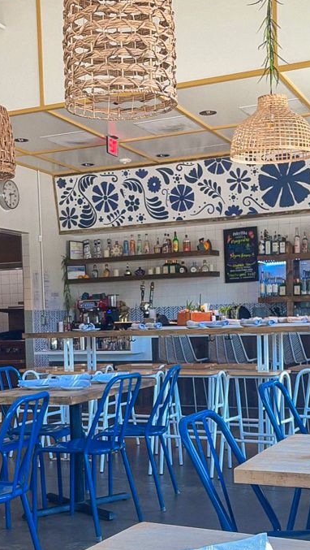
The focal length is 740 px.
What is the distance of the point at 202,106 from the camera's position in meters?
7.82

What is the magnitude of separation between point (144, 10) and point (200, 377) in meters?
5.85

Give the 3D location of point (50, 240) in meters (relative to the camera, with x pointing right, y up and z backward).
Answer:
(-1.58, 0.52, -11.22)

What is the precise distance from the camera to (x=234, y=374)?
6168 mm

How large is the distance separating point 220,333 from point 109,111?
11.9 ft

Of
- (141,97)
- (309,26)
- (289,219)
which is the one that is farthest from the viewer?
(289,219)

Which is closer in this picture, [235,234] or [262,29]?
[262,29]

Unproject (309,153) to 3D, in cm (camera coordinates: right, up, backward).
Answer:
(120, 93, -590)

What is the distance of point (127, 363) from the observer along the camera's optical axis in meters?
8.37

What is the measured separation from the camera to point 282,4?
21.8 ft

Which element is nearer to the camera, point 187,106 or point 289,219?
point 187,106

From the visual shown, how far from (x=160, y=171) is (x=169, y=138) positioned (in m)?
1.83

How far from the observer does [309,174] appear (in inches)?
397

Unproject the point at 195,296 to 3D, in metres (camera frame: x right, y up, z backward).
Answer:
(0.60, -0.33, -10.91)

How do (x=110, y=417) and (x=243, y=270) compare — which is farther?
(x=243, y=270)

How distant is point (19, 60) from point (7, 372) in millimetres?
3569

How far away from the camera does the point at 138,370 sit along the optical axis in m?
6.55

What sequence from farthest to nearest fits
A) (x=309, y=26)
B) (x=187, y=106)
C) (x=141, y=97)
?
(x=187, y=106)
(x=309, y=26)
(x=141, y=97)

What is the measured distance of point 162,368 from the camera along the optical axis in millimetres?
6844

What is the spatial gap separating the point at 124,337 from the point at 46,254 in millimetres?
2448

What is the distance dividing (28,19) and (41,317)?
4449mm

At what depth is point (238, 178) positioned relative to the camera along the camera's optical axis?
10.5 m

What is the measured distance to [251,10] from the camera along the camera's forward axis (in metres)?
6.83
